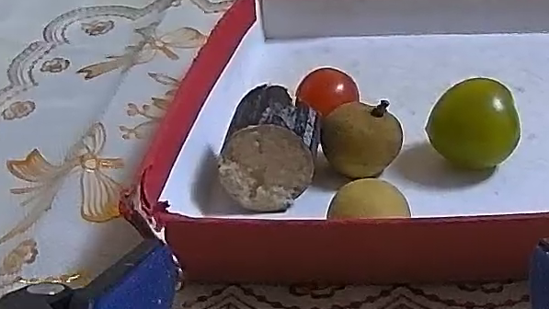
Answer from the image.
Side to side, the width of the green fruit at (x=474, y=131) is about 3 cm.
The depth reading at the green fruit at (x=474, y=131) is 25 cm.
